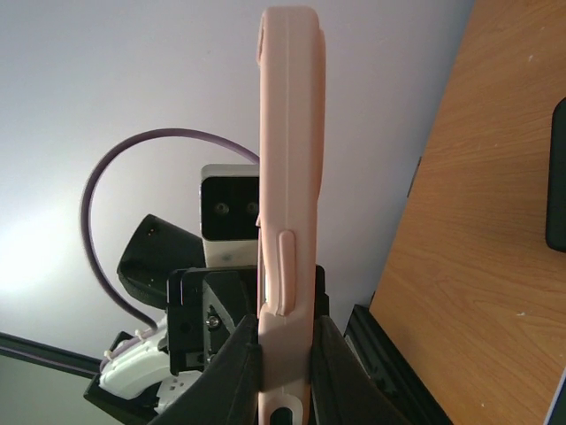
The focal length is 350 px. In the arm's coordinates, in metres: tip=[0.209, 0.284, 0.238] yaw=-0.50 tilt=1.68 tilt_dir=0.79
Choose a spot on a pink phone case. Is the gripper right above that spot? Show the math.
Pink phone case: at (292, 55)
Where the gripper would land: right of the picture
Offset right in the picture ≈ 0.064 m (measured parallel to the ground, though from here the point appears left of the landing spot)
Offset up in the picture ≈ -0.015 m
Picture right, in the arm's axes = (cos(yaw), sin(yaw)) = (cos(-0.50), sin(-0.50)) = (0.878, -0.479)
Picture up, in the arm's axes = (-sin(yaw), cos(yaw)) = (0.479, 0.878)
Move = offset right · picture right + offset up · picture up = 0.064 · (0.878, -0.479) + (-0.015) · (0.479, 0.878) = (0.049, -0.044) m
Target = tip + move = (0.209, 0.284) + (0.049, -0.044) = (0.258, 0.240) m
Length of the move = √(0.049² + (-0.044)²) = 0.066 m
Lined up (within 0.02 m)? 0.066 ≥ 0.02, so no
